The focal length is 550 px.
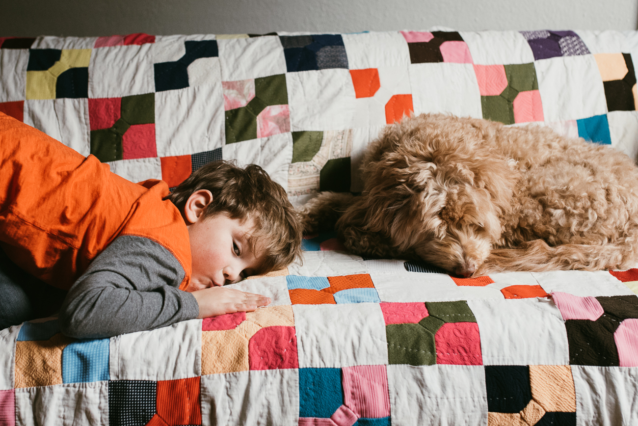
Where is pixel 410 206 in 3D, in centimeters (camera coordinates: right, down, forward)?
(22, -2, 138)

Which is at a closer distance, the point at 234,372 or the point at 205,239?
the point at 234,372

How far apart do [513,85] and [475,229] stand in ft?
2.38

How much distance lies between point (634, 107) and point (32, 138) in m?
1.87

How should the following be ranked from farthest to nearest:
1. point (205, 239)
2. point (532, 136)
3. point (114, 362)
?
point (532, 136), point (205, 239), point (114, 362)

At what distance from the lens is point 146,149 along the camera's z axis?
1690 millimetres

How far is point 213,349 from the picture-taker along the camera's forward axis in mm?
1033

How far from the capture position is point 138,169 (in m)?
1.68

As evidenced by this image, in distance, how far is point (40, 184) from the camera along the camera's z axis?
3.48 ft

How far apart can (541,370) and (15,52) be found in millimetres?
1755

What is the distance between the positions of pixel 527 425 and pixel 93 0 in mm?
2185

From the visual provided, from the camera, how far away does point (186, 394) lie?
1.01 meters

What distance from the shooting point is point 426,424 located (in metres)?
1.05

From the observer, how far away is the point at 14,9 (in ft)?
7.33

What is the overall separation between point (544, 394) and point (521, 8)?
1.78m

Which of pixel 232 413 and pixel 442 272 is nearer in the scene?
pixel 232 413

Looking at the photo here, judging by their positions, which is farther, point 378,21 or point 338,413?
point 378,21

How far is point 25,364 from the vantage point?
0.99 meters

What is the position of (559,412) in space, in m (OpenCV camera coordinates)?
(0.44, 0.37, 1.08)

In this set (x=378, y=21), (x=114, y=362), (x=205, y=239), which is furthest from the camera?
(x=378, y=21)

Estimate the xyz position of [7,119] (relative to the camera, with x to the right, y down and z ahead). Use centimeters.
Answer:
(-68, -20, 116)

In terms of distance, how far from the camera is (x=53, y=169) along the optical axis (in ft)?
3.57

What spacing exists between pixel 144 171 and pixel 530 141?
44.6 inches
